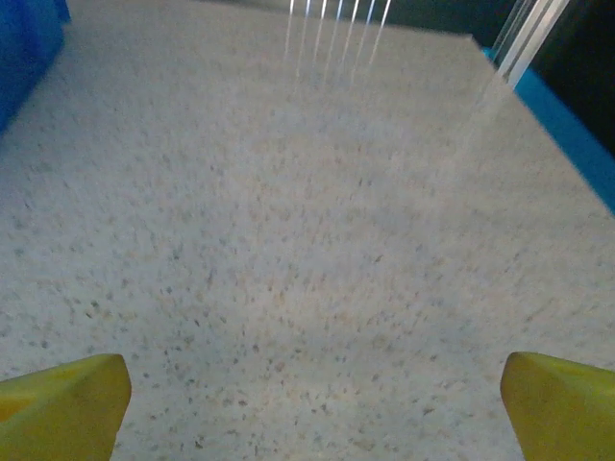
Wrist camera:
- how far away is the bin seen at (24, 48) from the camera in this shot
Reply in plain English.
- The bin seen at (24, 48) has a depth from the camera of 0.247 m.
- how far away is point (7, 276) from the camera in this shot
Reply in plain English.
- Point (7, 276) has a depth from the camera of 0.175 m.
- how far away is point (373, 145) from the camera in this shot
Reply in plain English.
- Point (373, 145) has a depth from the camera of 0.289 m.
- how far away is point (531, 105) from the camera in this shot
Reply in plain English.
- Point (531, 105) has a depth from the camera of 0.446 m.
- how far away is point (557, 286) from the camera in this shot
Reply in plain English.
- Point (557, 286) has a depth from the camera of 0.229 m.
